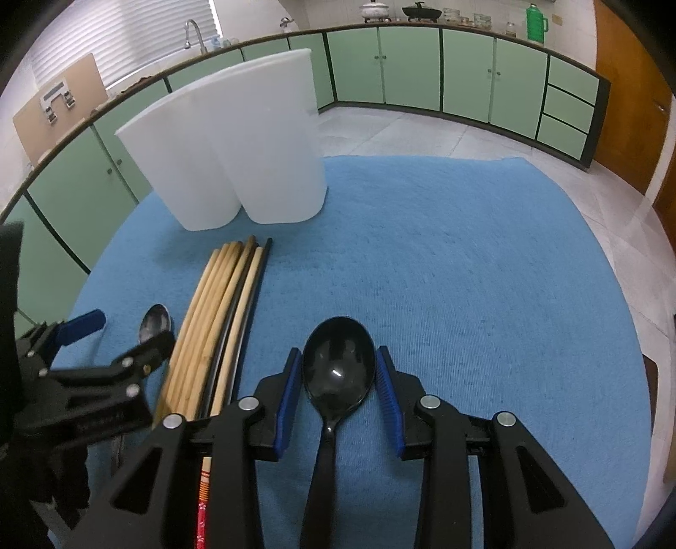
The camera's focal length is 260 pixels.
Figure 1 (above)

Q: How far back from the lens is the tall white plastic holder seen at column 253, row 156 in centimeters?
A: 13.8 cm
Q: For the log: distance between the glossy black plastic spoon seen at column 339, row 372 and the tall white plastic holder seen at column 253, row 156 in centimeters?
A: 13.1 cm
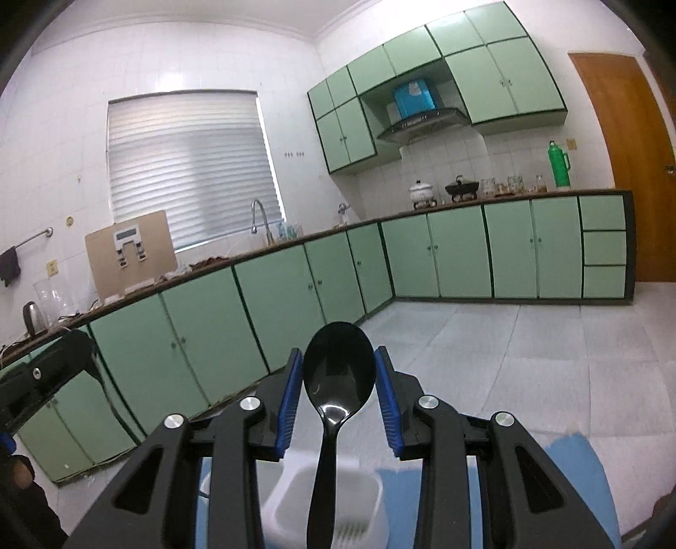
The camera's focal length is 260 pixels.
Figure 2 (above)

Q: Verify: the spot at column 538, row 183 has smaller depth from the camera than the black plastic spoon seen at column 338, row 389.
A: no
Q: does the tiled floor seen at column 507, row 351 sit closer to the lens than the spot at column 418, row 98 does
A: yes
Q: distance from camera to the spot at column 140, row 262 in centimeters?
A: 115.4 cm
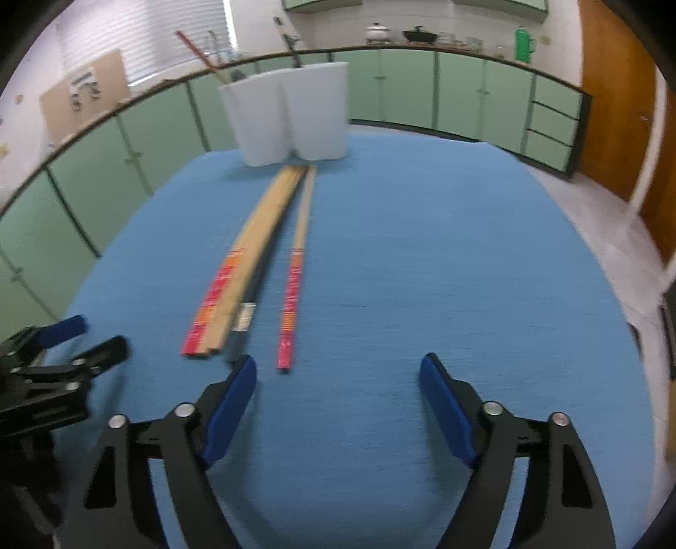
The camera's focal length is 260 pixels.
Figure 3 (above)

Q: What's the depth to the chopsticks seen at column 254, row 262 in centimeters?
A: 17.8 cm
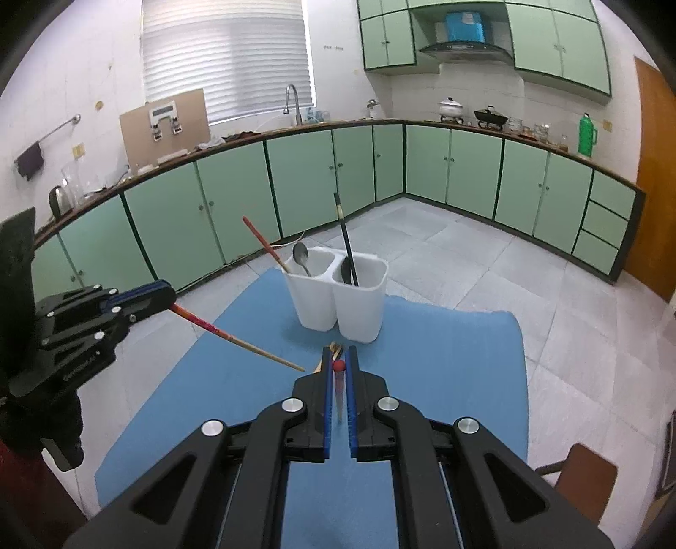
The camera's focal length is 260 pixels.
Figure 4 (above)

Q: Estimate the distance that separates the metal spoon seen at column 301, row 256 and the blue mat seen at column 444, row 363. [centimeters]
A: 27.9 cm
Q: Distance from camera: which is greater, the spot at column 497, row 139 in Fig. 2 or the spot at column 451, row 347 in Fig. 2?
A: the spot at column 497, row 139 in Fig. 2
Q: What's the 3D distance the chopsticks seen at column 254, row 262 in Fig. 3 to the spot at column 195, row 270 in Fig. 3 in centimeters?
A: 5.6 cm
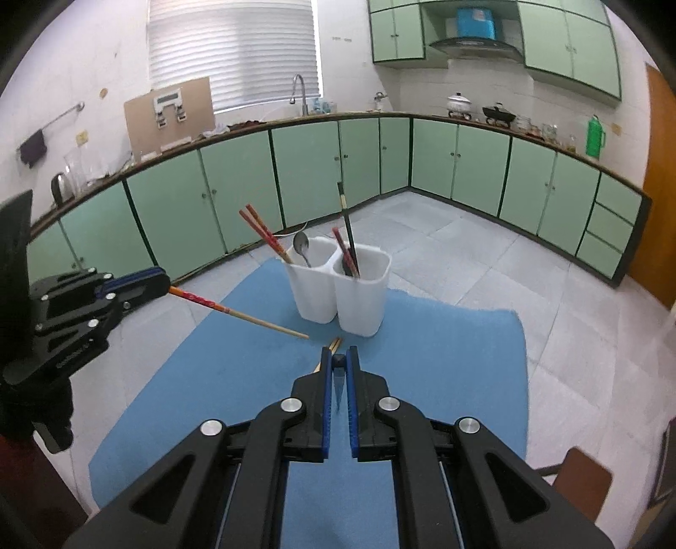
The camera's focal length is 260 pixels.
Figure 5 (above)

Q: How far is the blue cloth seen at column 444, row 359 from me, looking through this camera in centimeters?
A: 35.9 cm
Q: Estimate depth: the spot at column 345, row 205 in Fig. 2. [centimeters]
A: 259.7 cm
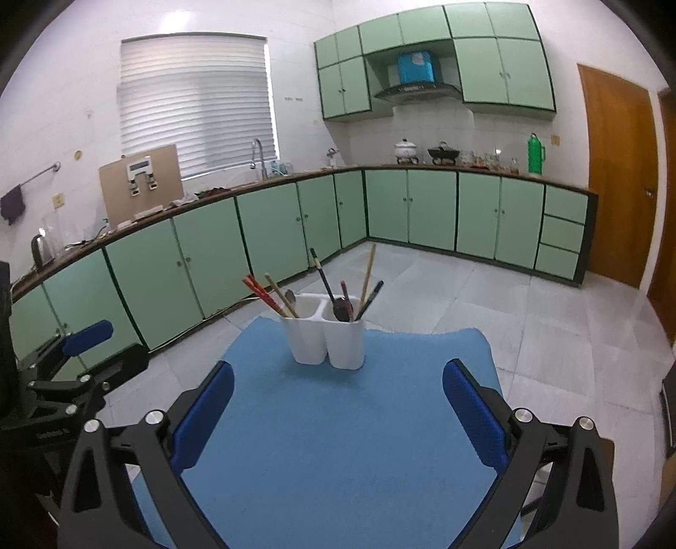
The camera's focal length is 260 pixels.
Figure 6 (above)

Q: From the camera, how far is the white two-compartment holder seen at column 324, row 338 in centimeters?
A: 46.2 cm
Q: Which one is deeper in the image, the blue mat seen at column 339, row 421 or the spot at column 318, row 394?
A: the spot at column 318, row 394
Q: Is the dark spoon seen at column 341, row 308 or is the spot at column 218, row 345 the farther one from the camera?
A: the spot at column 218, row 345
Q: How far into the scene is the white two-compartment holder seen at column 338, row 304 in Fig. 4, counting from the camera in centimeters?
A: 37.4 cm
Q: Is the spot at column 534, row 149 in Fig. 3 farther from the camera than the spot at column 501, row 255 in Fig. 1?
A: yes
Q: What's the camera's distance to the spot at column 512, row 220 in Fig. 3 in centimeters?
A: 19.3 cm
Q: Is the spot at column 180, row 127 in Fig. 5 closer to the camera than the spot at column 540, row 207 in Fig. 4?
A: yes
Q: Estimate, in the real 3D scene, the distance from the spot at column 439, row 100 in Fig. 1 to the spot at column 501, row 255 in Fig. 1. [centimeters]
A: 196.3 cm
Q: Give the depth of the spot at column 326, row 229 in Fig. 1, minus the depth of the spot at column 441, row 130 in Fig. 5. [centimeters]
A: -159.9 cm
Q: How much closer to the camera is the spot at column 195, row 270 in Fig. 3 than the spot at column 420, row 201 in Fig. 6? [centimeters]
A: 195.0 cm
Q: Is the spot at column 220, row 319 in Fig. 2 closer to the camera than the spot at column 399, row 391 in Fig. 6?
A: no
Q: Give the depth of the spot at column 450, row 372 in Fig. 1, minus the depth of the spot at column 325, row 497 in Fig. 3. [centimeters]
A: 3.0 cm
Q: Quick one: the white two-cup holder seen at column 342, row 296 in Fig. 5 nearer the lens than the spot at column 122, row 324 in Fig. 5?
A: yes
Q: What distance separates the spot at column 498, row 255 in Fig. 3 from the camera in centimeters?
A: 16.6 cm
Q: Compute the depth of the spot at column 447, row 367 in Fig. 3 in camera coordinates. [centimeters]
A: 12.0 cm
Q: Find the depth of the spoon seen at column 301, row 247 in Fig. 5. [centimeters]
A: 39.2 cm
